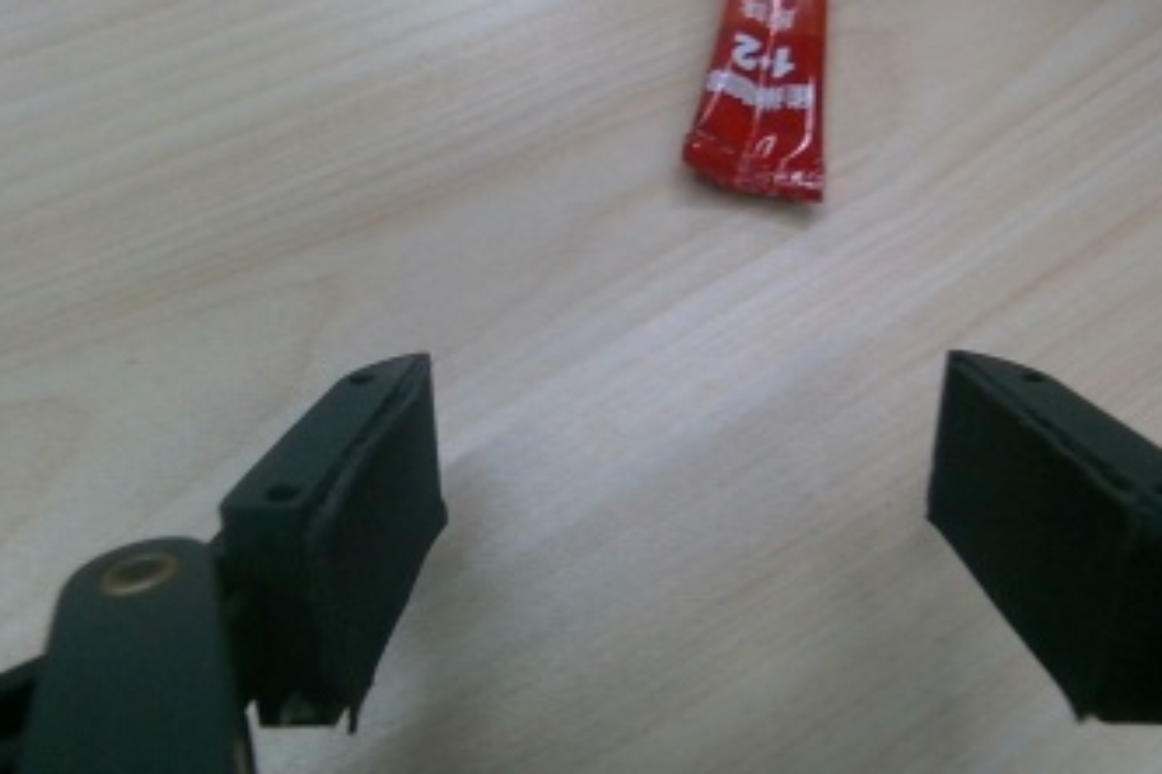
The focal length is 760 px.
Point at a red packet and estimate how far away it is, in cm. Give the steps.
Location: (754, 141)
Opposite edges: (711, 63), (819, 66)
Size in pixels = √((819 − 711)² + (66 − 63)²) = 108 px
True size ≈ 2.1 cm
Depth = focal length × true size / size in pixels = 760 × 2.1 / 108 = 14.8 cm
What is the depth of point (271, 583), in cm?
6.5
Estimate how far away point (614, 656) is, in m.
0.112
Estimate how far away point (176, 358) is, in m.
0.125
